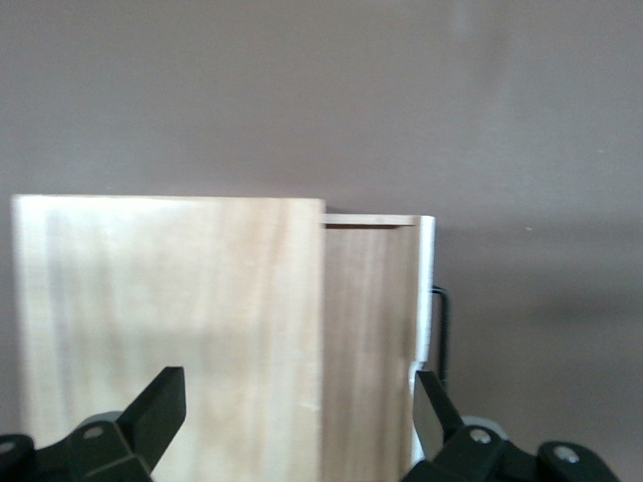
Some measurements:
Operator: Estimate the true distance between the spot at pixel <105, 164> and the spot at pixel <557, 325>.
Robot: 27.0 inches.
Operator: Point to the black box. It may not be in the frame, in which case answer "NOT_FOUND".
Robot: NOT_FOUND
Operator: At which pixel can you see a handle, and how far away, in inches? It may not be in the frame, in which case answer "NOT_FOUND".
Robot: <443, 322>, 22.2 inches
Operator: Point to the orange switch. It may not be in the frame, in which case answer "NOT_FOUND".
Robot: NOT_FOUND
